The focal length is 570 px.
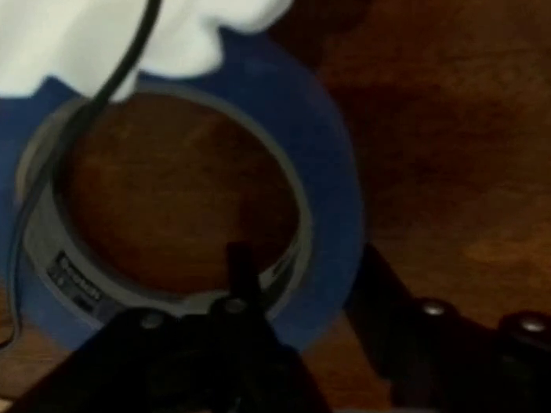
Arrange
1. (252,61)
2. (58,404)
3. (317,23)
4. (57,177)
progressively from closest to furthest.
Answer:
(58,404)
(252,61)
(317,23)
(57,177)

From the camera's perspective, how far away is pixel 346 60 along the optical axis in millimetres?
156

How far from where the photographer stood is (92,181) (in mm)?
176

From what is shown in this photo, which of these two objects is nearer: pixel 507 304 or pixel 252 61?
pixel 252 61

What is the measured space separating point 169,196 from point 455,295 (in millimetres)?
93

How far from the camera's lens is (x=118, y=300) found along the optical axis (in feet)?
0.564

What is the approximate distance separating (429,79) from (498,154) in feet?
0.094

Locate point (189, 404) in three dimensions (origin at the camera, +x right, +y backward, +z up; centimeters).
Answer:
(-1.8, -11.9, -4.2)

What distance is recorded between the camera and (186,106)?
0.539ft

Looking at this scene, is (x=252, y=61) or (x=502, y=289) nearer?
(x=252, y=61)

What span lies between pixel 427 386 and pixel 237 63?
7.4cm

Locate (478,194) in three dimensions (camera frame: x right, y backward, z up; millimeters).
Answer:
(56, -170, 3)

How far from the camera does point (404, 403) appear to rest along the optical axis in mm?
131

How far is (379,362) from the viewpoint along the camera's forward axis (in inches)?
5.69

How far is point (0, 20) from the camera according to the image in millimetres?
108

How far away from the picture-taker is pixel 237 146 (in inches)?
6.66

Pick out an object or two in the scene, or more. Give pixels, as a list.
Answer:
- blue ring-shaped tape [330,149]

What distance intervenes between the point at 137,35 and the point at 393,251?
0.108 meters
